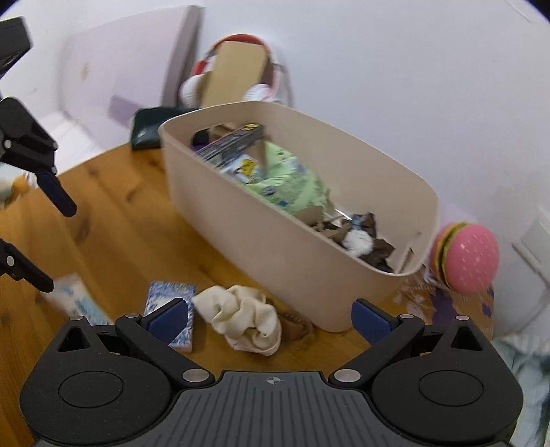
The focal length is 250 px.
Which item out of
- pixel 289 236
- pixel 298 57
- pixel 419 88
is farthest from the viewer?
pixel 298 57

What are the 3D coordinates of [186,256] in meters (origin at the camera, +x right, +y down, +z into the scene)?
(-0.101, 0.015, 0.285)

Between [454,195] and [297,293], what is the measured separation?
33.1 cm

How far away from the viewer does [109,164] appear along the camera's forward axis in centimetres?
37.8

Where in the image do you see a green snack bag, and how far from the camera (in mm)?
[289, 182], 276 mm

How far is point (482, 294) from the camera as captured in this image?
0.34 m

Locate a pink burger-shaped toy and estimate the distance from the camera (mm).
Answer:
(468,261), 243 mm

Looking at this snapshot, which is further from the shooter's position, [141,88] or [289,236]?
[141,88]

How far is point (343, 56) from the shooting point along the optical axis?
1.101 ft

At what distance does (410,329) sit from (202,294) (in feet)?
0.59

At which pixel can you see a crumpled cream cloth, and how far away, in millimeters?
[244,320], 199 millimeters

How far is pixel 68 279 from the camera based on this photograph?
0.691 ft

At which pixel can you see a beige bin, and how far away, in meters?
(292, 248), 0.194 meters

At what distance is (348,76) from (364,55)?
2.01 inches

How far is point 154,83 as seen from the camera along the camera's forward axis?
0.50 m

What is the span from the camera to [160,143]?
1.374 feet

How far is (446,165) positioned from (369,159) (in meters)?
0.15

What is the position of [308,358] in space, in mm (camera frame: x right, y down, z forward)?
(34, 113, 233)

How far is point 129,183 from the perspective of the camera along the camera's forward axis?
353mm

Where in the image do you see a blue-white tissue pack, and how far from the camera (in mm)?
[170,290], 228 mm

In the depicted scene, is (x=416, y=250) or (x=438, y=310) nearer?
(x=416, y=250)

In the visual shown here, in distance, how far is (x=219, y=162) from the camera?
0.28 m

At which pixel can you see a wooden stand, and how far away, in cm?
(237, 76), 42.3 cm
